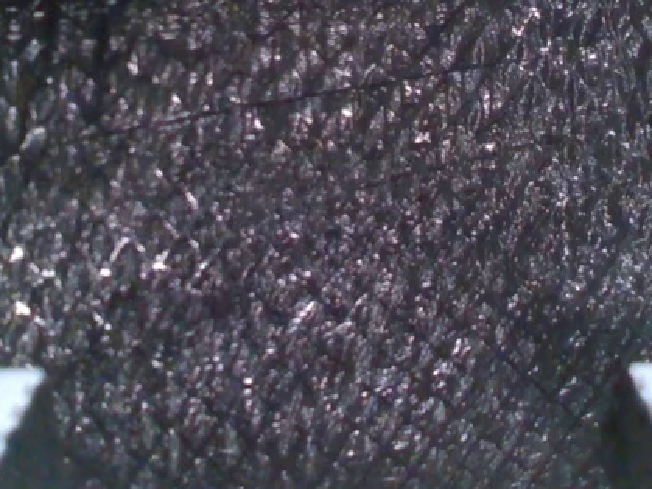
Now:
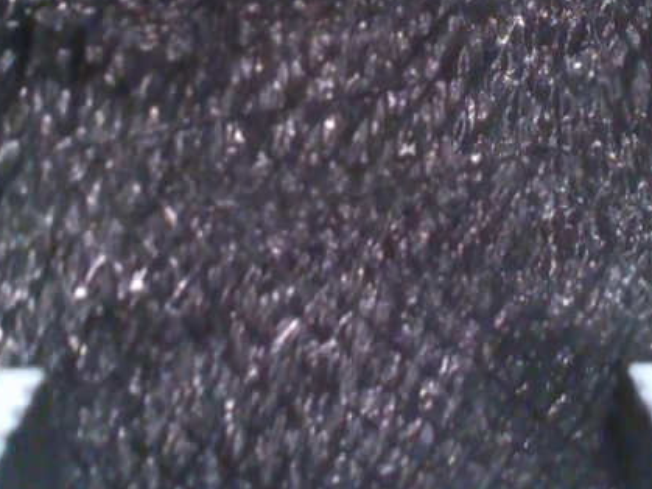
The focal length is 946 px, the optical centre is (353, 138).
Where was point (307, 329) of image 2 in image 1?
[323, 310]
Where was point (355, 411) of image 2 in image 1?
[370, 389]
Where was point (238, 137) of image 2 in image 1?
[257, 125]
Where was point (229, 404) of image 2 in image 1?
[248, 380]
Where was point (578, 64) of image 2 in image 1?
[592, 55]
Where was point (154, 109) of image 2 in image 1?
[176, 97]
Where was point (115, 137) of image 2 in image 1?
[138, 124]
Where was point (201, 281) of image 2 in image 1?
[221, 262]
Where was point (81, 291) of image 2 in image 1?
[106, 271]
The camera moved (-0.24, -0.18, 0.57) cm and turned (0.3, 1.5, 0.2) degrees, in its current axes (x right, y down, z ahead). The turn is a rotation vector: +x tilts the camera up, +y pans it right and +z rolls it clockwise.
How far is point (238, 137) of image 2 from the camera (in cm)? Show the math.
Match in image 1: (257, 125)
Lens distortion: small
Without the rotation = (257, 125) rotated by (-0.3, -1.5, -0.2) degrees = (232, 130)
Parallax in y = 130 − 137 = -7 px, too small to triangulate
Depth ≈ 23.7 cm
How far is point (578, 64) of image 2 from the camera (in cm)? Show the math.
Match in image 1: (592, 55)
Lens distortion: small
Without the rotation = (592, 55) rotated by (-0.3, -1.5, -0.2) degrees = (565, 60)
Parallax in x = 565 − 578 = -13 px
Pixels from centre = 565 − 353 = 212 px
Depth = (focal length × move right − pixels from centre × move ahead) / parallax = (946 × (-0.24) − 212 × 0.57) / (-13) = (-227.04 − 120.84) / (-13) = -347.88 / (-13) = 26.8 cm
